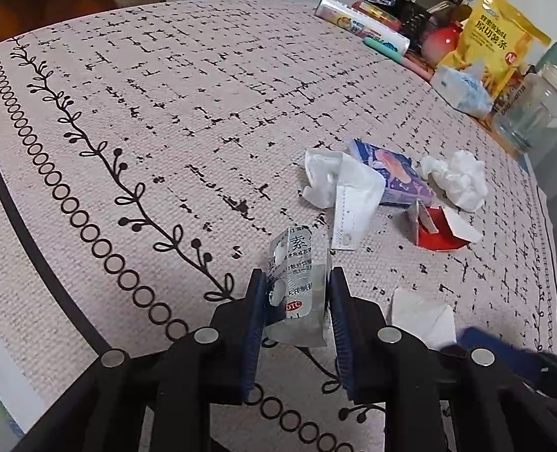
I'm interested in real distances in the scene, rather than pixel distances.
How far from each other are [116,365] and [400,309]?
0.165 m

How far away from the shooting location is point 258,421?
0.119m

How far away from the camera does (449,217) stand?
22.3 cm

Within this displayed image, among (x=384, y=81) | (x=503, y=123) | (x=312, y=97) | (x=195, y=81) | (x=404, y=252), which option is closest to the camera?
(x=404, y=252)

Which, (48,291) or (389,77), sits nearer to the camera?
(48,291)

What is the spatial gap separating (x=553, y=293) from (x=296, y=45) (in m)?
0.483

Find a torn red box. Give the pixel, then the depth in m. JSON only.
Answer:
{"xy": [440, 230], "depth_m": 0.223}

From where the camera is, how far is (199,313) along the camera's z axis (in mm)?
139

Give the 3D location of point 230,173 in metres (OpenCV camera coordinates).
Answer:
(-0.031, -0.033, 0.196)

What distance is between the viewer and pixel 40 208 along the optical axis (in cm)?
13.2

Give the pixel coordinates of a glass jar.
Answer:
[534, 108]

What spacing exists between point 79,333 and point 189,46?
28.5 cm

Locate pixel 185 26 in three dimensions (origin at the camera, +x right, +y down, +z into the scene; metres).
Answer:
(-0.115, -0.235, 0.304)

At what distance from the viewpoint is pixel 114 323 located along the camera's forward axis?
120 millimetres

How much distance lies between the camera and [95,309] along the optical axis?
120 mm

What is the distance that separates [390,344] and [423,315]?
131mm

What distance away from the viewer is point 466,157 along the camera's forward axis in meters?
0.267

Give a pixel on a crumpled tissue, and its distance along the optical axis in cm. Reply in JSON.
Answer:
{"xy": [458, 176], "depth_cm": 25.3}

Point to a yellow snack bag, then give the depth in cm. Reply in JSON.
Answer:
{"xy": [493, 42], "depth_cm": 52.1}

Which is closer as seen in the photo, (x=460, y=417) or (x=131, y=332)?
(x=460, y=417)

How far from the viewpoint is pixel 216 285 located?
0.151m

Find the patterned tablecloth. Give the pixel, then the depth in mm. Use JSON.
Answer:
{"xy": [144, 103], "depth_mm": 204}

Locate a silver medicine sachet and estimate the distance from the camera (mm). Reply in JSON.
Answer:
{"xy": [296, 280], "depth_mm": 117}
